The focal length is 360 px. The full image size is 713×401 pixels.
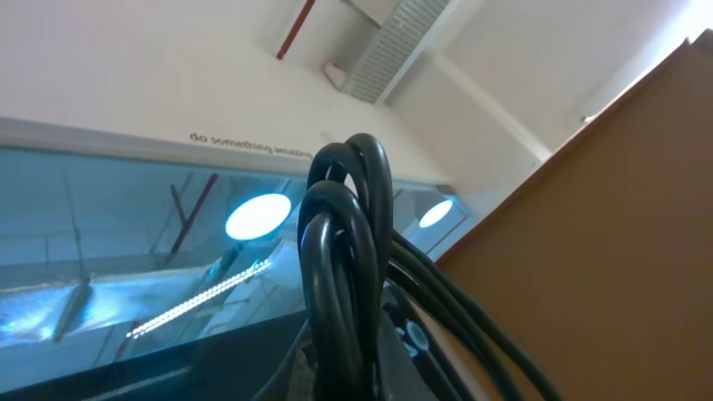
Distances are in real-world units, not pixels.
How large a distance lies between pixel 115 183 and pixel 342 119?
1.26m

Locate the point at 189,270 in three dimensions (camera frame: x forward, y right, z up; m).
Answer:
(2.423, -1.125, -0.463)

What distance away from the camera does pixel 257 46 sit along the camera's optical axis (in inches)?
73.90

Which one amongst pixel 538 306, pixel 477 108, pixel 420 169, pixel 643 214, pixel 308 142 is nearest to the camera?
pixel 643 214

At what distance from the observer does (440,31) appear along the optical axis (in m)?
2.32

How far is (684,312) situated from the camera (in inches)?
27.61

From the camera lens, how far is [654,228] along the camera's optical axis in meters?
0.73

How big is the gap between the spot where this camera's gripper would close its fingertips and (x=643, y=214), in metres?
0.87

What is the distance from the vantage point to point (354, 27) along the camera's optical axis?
2.06m

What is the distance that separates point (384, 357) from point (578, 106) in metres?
2.36

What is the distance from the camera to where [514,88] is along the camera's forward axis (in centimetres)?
223.1

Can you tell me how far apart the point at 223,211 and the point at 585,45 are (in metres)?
2.40

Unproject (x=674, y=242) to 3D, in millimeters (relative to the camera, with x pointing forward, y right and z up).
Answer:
(707, 627, -81)

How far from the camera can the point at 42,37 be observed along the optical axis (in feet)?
3.08

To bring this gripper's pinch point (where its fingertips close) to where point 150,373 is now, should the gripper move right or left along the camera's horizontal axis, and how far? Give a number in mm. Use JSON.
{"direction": "left", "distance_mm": 335}

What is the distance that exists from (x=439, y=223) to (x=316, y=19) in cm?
142.4

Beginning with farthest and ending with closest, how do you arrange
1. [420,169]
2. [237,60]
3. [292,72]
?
[420,169] → [292,72] → [237,60]

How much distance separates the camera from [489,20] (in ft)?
7.78

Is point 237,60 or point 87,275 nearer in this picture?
point 237,60

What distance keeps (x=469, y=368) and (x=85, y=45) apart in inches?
55.70

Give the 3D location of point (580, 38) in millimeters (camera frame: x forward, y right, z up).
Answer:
(2024, 1264, 921)

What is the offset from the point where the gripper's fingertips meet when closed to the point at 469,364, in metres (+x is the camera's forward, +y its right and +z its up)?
(0.900, 0.311, -0.418)

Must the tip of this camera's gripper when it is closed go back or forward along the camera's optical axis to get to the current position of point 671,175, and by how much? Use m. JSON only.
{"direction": "forward", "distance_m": 0.611}

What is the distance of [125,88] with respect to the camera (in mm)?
986

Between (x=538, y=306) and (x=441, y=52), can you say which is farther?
(x=441, y=52)

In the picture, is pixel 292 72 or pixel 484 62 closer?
pixel 292 72

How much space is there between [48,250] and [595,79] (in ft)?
10.05
